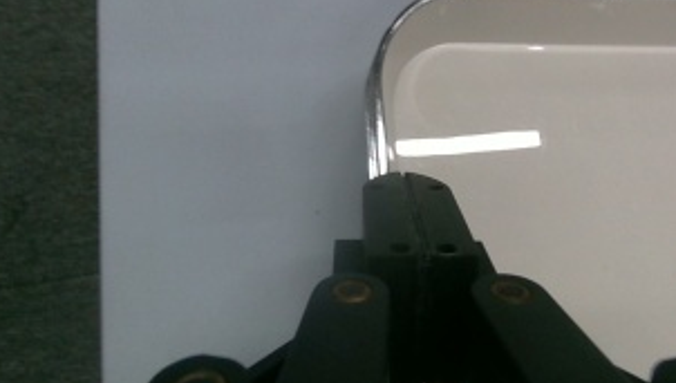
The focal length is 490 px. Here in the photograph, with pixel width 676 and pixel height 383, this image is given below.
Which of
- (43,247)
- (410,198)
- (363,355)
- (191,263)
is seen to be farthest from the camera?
(43,247)

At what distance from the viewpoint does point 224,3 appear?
0.156m

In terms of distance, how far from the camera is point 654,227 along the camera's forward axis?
0.154 m

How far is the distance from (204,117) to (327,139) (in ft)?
0.124

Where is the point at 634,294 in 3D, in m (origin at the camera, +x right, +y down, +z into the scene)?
(0.093, 0.032, 0.149)

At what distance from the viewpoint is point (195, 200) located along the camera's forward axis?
0.472 feet

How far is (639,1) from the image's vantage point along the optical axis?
0.140 meters

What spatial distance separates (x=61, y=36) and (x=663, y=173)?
0.902 metres

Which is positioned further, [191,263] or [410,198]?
[191,263]

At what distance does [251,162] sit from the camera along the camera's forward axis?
0.148 metres

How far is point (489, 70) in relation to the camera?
0.158 meters

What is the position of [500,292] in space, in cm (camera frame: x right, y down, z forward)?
(2.4, 1.5, 7.2)

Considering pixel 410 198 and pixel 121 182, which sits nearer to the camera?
pixel 410 198

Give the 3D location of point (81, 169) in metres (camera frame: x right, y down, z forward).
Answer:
(-0.402, -0.036, 0.776)

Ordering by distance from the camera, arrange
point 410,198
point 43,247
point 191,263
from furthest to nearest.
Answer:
point 43,247 > point 191,263 > point 410,198

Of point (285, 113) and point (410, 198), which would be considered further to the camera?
point (285, 113)

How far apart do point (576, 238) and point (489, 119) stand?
0.153ft

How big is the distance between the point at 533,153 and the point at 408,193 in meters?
0.074

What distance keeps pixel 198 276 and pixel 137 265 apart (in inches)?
0.67

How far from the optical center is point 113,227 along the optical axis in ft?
0.460

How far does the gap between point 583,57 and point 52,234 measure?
0.798 metres

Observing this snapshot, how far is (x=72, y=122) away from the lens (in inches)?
31.07

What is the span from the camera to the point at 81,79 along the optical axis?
2.635 ft
